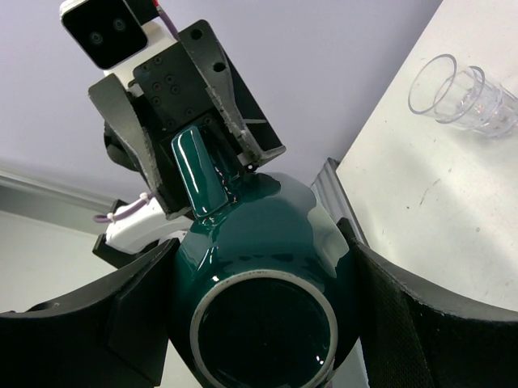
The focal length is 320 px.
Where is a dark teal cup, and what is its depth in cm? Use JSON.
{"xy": [263, 317], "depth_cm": 9.8}
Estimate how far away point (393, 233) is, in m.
0.473
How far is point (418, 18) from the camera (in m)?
0.573
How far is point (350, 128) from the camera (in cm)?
70.3
